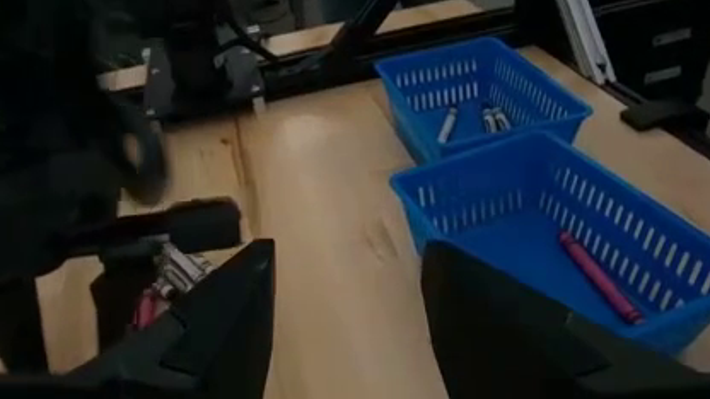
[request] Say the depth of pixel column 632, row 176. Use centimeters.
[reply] 41.8
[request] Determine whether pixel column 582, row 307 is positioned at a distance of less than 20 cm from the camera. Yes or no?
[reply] no
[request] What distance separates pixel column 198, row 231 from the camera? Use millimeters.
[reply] 248
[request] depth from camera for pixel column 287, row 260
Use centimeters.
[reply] 37.9
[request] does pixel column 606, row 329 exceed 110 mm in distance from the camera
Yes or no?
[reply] no
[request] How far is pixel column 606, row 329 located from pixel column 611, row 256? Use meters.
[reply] 0.287
